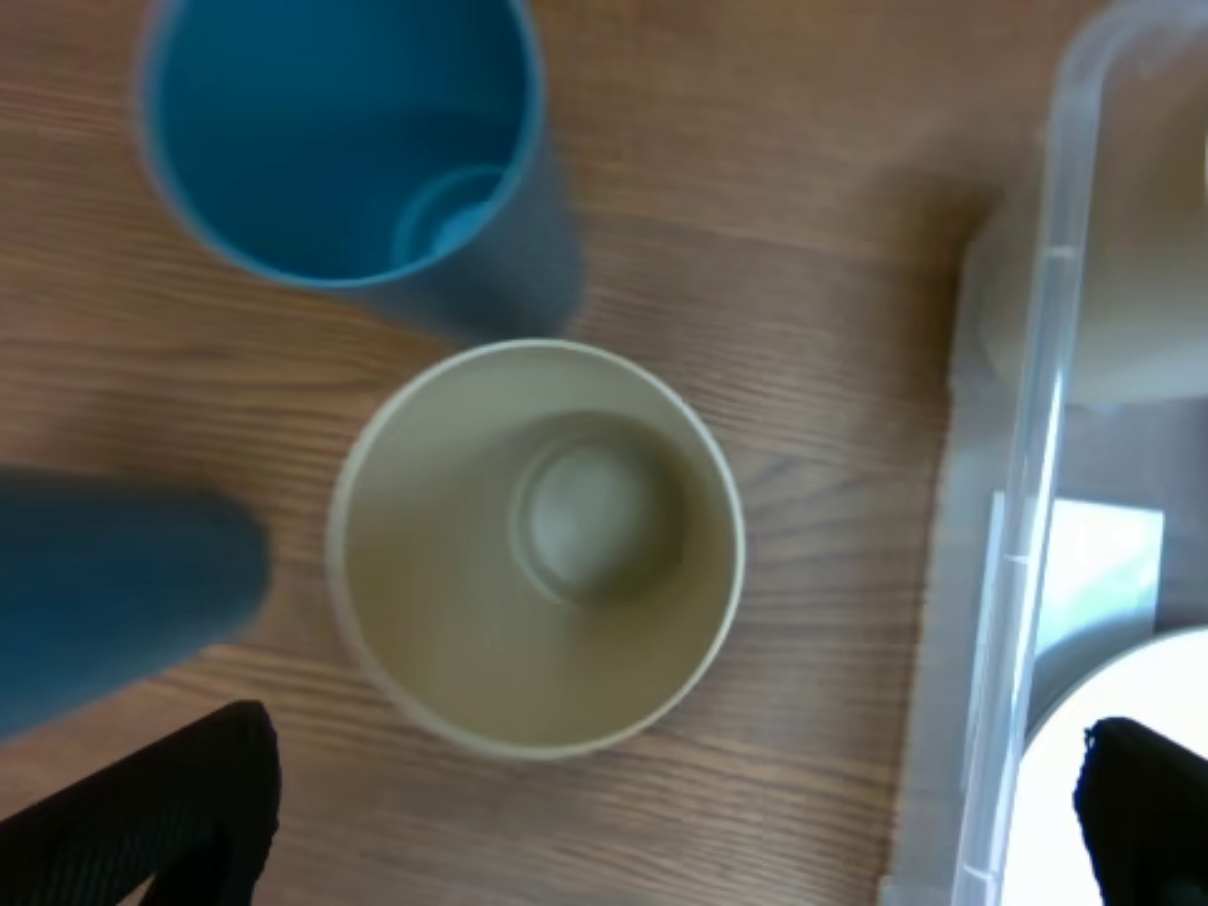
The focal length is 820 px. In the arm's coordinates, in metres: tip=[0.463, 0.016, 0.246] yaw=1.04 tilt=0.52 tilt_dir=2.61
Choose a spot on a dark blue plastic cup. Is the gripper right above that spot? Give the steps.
Dark blue plastic cup: pixel (348, 149)
Spot straight below the gripper: (680, 581)
Error right in the image ~ -0.113 m
Error up in the image ~ 0.147 m
Image right, in the arm's axes = (cos(yaw), sin(yaw)) = (cos(1.04), sin(1.04)) = (0.506, 0.862)
Image up, in the arm's axes = (-sin(yaw), cos(yaw)) = (-0.862, 0.506)
Move = error right * image right + error up * image up = -0.113 * (0.506, 0.862) + 0.147 * (-0.862, 0.506) = (-0.184, -0.023) m
Goal = tip + move = (0.463, 0.016) + (-0.184, -0.023) = (0.279, -0.007) m
Distance to move = sqrt((-0.184)**2 + (-0.023)**2) = 0.185 m
Lined up (within 0.02 m)? 0.185 >= 0.02, so no
